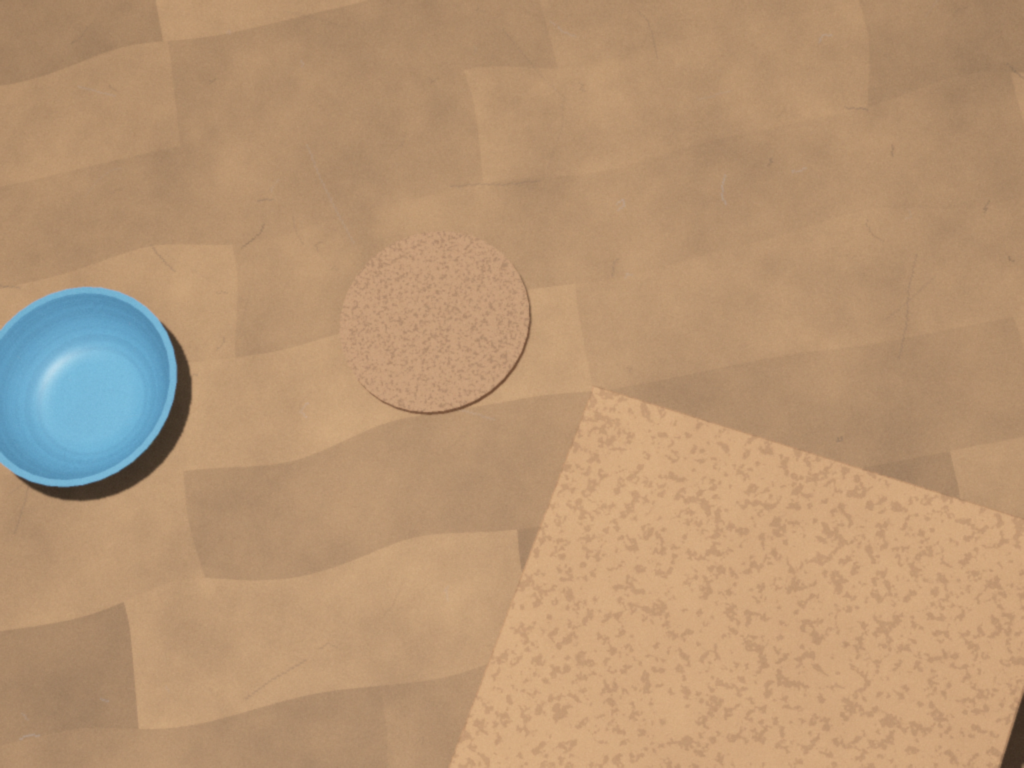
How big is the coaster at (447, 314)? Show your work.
Physical size ≈ 8.5 cm
Edges: (355, 376), (515, 269)
Size in the image = √((515 - 355)² + (376 - 269)²) = 192 px
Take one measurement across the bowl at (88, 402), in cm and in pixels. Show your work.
Physical size ≈ 8.9 cm
Edges: (88, 287), (88, 482)
Size in the image = 482 - 287 = 195 px
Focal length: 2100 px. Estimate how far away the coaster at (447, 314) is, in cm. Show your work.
Distance = focal length · physical size / size in the image = 2100 · 8.5 / 192 = 93.0 cm
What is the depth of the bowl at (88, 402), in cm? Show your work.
Distance = focal length · physical size / size in the image = 2100 · 8.9 / 195 = 95.8 cm
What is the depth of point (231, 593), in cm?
90.8
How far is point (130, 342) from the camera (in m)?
0.95
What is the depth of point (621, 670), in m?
0.84
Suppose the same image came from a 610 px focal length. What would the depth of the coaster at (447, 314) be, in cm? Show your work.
Distance = focal length · physical size / size in the image = 610 · 8.5 / 192 = 27.0 cm
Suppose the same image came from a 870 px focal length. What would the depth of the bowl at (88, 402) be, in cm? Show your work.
Distance = focal length · physical size / size in the image = 870 · 8.9 / 195 = 39.7 cm
